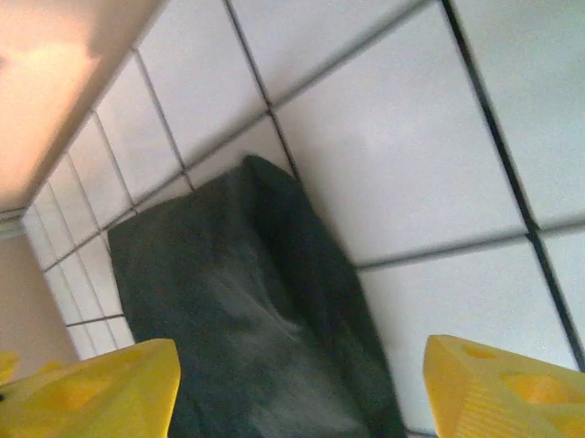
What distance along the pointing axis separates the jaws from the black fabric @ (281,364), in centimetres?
About 7.4 cm
